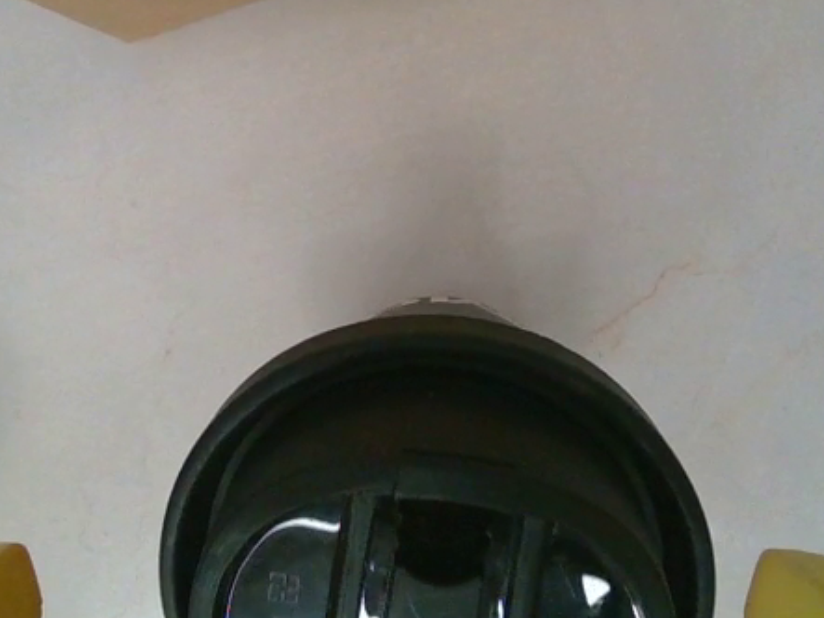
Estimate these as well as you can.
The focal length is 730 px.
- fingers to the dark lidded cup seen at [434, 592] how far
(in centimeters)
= 0.6
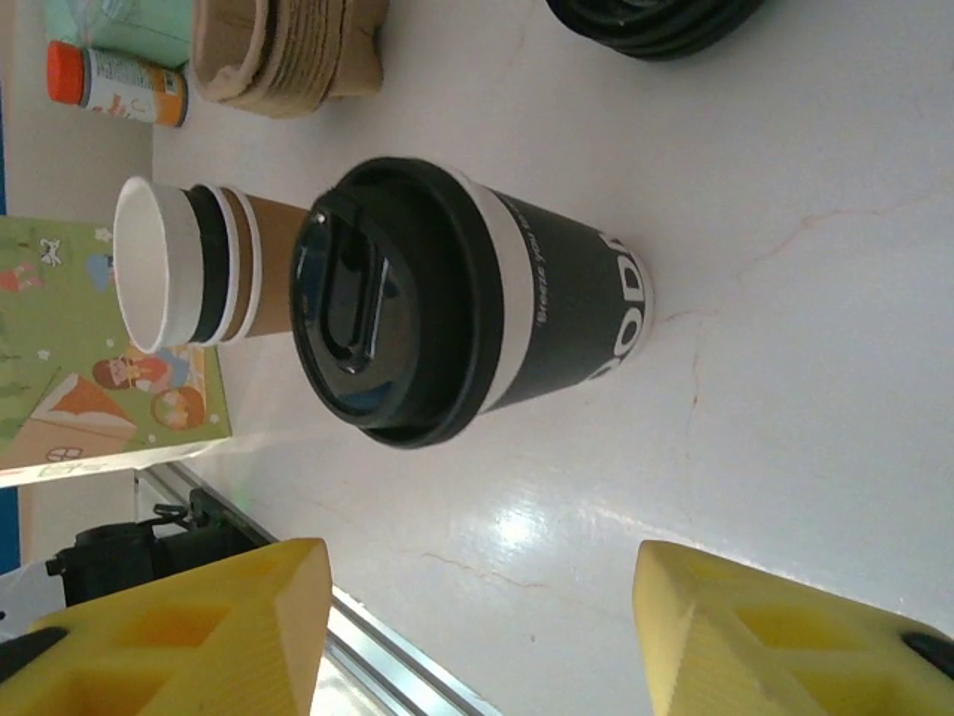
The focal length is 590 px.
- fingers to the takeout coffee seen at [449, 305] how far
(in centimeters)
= 7.4
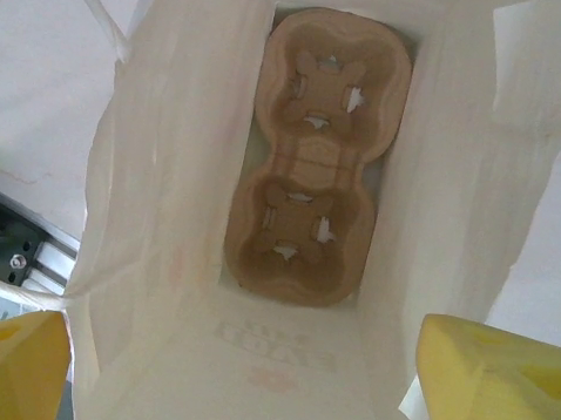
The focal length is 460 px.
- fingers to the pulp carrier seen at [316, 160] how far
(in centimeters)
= 25.3
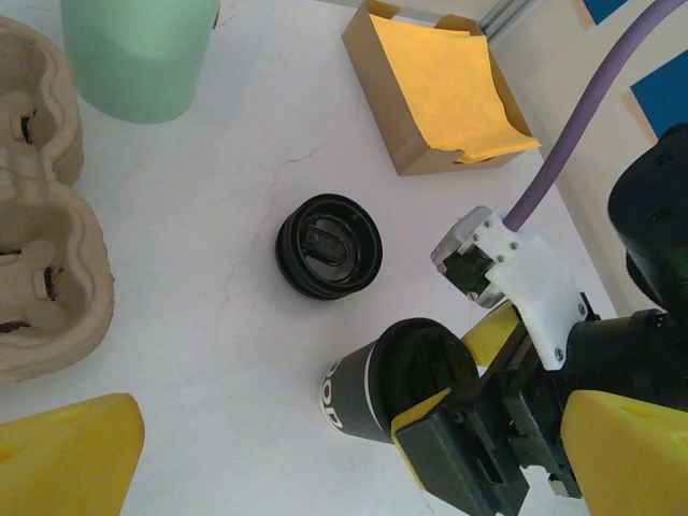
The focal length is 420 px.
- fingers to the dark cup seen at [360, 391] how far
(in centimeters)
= 19.0
